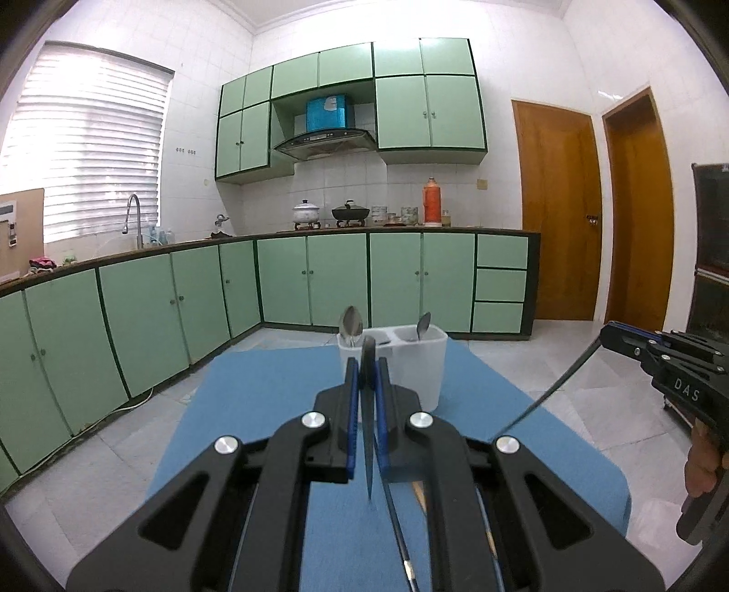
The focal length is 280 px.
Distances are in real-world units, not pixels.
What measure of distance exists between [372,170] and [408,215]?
0.716 meters

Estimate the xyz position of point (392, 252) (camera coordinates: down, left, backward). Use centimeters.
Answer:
(-31.6, -17.2, -187.4)

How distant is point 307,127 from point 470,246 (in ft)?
5.404

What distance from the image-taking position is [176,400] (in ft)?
3.798

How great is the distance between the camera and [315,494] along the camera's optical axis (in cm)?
24.7

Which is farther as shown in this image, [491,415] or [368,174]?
[368,174]

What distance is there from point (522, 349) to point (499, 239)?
29.92 inches

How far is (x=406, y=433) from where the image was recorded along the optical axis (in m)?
0.076

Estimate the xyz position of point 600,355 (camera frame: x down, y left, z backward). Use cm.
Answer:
(39.4, -163.8, -142.9)

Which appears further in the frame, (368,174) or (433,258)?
(368,174)

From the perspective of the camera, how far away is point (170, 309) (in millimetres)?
1286

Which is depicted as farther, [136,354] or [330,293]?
[330,293]

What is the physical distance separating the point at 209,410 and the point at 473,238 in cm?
174.0

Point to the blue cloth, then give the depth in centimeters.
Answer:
(255,410), 39.7 centimeters

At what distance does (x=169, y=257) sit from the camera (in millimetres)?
1262

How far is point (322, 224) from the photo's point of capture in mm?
2499

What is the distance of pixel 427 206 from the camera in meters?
1.808

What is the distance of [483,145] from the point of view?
1.617 m
